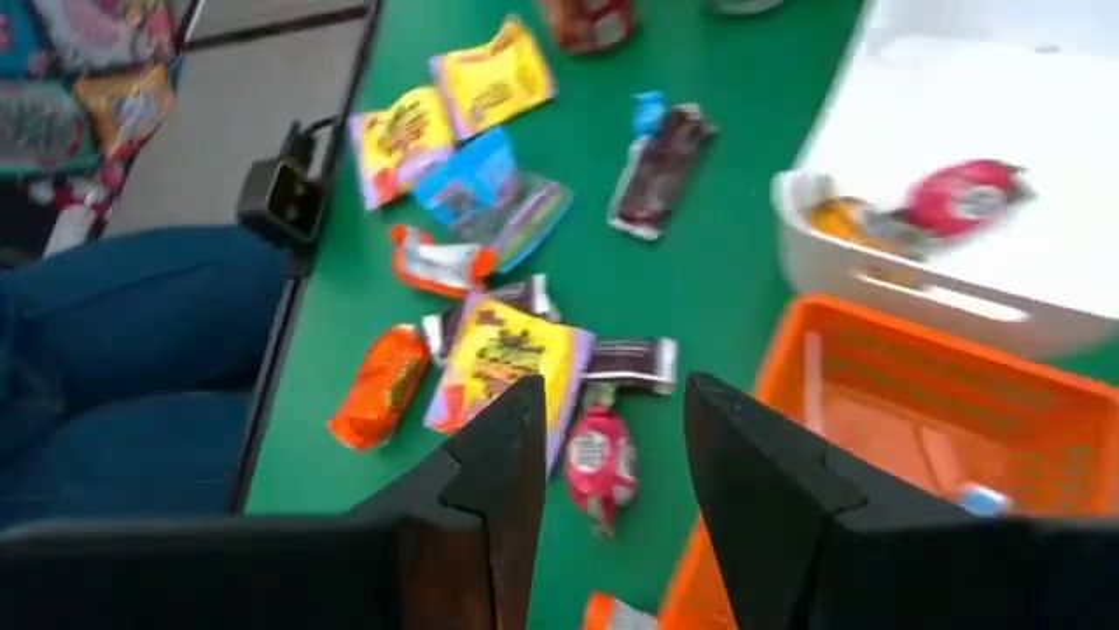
Is the yellow packet seen at (495,81)'s width under 3 cm? Return a boolean.
Answer: false
How far is the white tray seen at (976,77) from me, looking through this camera?
Answer: 30.2 cm
Please compute the straight-line distance between the orange tray seen at (957,413) and the white tray seen at (976,77).
Answer: 18.8 cm
